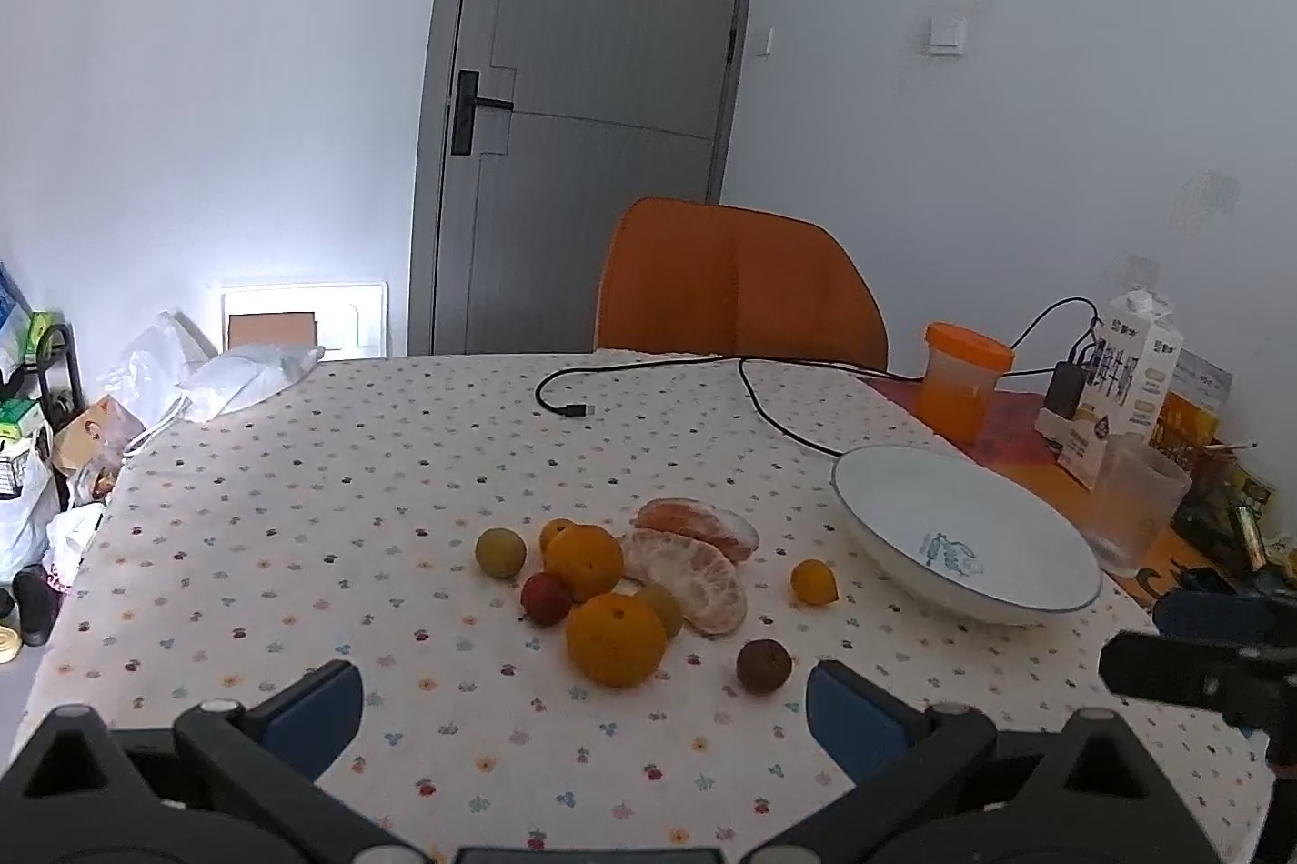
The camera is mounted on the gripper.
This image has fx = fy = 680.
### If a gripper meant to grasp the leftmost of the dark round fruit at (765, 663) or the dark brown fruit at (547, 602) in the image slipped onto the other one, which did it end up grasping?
the dark round fruit

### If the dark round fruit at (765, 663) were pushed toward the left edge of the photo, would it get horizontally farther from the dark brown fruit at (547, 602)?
no

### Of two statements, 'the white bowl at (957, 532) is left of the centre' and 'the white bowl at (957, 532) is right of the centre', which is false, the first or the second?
the first

